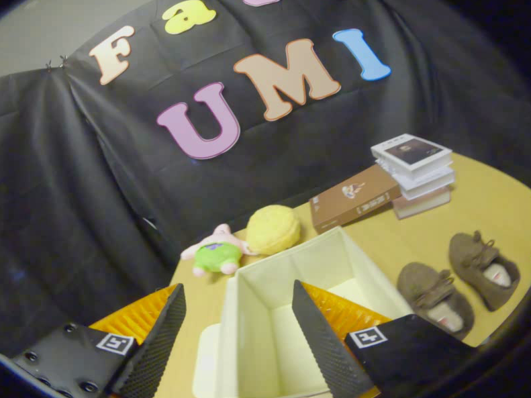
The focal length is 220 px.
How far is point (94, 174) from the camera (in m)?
0.79
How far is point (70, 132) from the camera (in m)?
0.71
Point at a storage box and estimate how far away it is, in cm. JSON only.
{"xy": [253, 352], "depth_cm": 24.2}
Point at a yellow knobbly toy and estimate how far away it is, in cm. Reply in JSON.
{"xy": [274, 223], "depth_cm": 57.6}
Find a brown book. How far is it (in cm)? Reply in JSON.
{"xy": [364, 193], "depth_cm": 52.7}
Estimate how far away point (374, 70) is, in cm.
64.3
